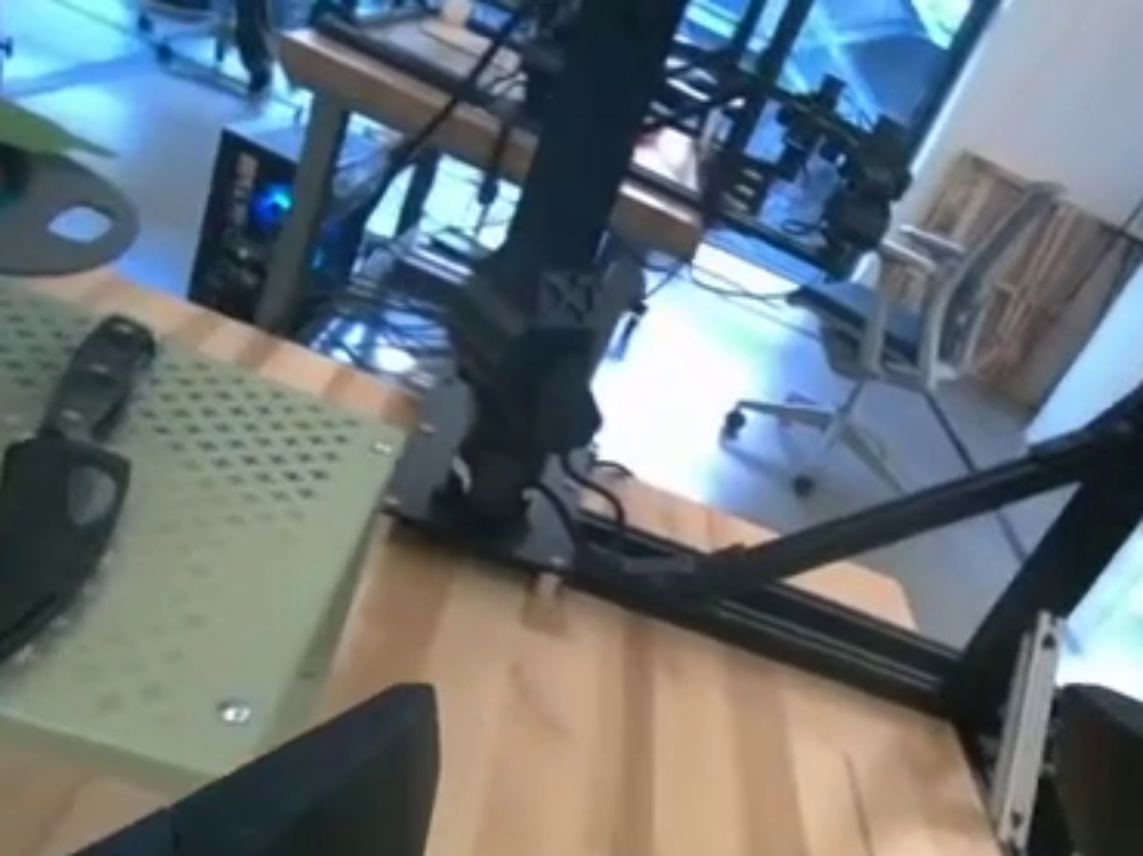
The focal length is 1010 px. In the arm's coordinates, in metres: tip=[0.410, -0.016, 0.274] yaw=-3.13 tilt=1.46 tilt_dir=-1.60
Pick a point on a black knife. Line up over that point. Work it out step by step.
Black knife: at (66, 477)
Going straight down, the gripper lands: below the picture
Offset right in the picture ≈ -0.160 m
Offset up in the picture ≈ 0.184 m
Picture right, in the arm's axes = (cos(yaw), sin(yaw)) = (cos(-3.13), sin(-3.13)) = (-1.000, -0.012)
Picture up, in the arm's axes = (-sin(yaw), cos(yaw)) = (0.012, -1.000)
Move = offset right × picture right + offset up × picture up = -0.160 × (-1.000, -0.012) + 0.184 × (0.012, -1.000) = (0.162, -0.182) m
New position = tip + move = (0.410, -0.016) + (0.162, -0.182) = (0.572, -0.198) m
Distance to move = √(0.162² + (-0.182)²) = 0.244 m
Already lined up (within 0.02 m)? 0.244 ≥ 0.02, so no
